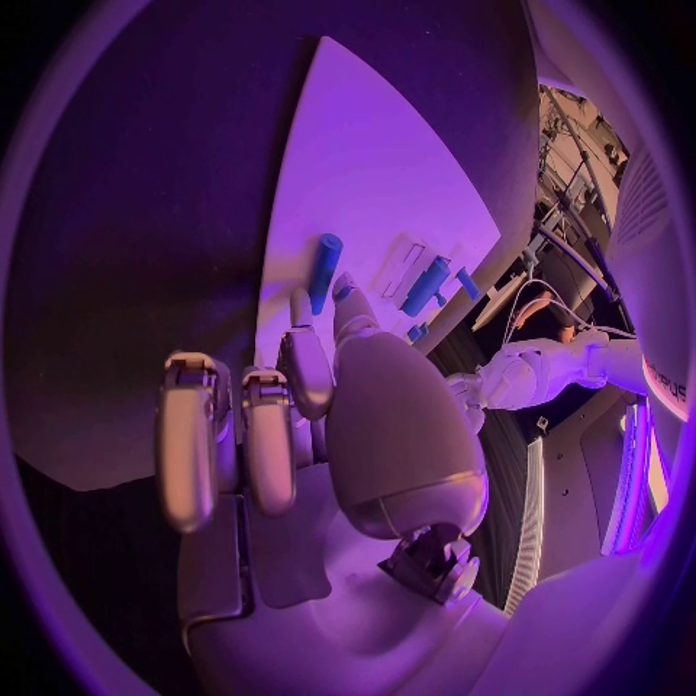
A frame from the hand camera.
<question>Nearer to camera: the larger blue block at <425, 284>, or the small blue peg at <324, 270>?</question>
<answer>The small blue peg.</answer>
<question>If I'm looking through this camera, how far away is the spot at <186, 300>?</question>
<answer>Around 9.7 centimeters.</answer>
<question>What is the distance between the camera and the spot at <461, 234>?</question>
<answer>Around 20.0 centimeters.</answer>
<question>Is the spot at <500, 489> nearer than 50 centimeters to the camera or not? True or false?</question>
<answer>False.</answer>
